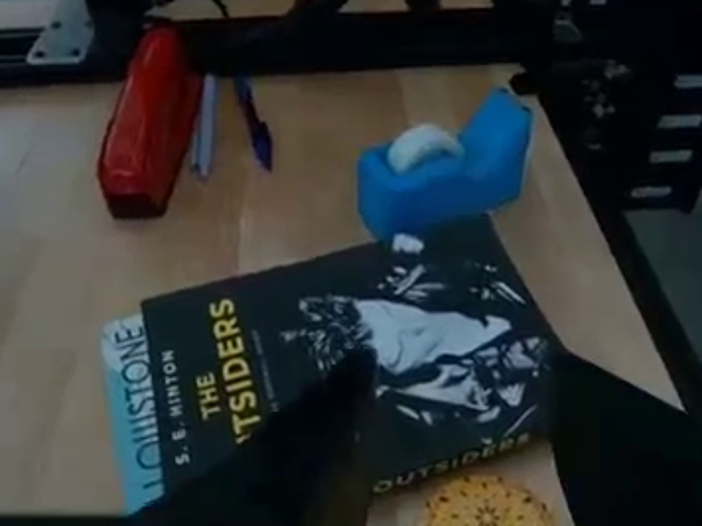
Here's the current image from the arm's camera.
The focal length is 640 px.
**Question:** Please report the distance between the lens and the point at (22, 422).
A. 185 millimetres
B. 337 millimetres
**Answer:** B. 337 millimetres

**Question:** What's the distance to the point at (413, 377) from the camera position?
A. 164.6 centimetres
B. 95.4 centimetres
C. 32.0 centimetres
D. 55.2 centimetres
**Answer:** C. 32.0 centimetres

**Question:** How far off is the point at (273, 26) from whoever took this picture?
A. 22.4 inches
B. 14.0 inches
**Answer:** A. 22.4 inches

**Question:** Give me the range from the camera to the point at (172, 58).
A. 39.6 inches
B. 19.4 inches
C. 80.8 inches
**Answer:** B. 19.4 inches

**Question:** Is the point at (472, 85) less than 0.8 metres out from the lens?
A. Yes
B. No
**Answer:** A. Yes

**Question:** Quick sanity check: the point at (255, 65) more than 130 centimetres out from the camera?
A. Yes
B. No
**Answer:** B. No

